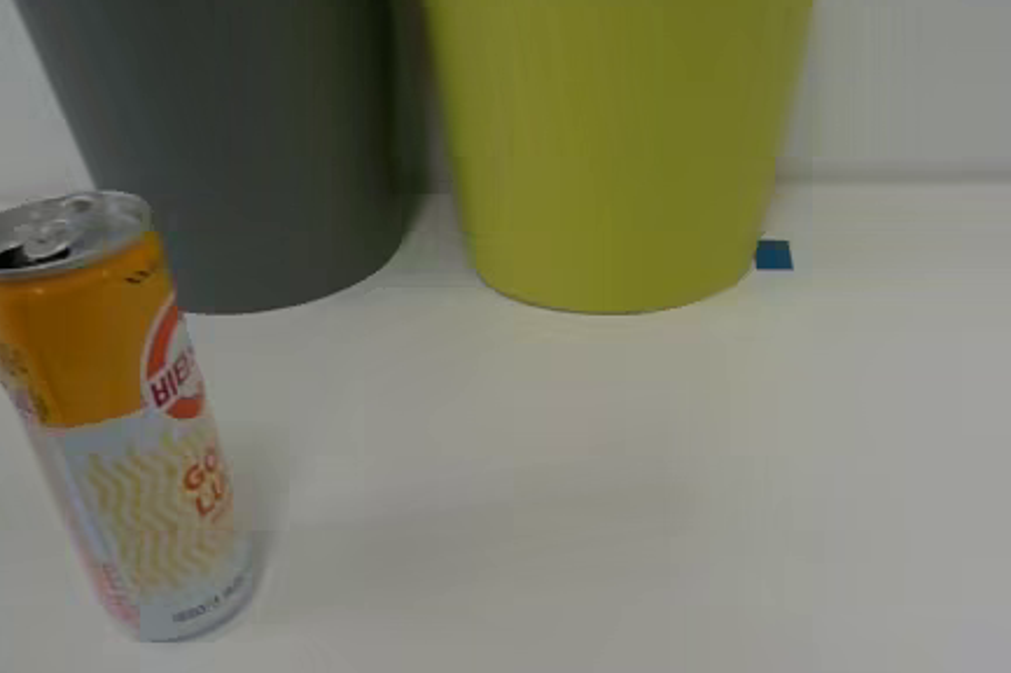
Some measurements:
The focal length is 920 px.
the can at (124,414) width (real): 0.049 meters.
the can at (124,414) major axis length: 0.137 meters.
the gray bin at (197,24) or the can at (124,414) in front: The can.
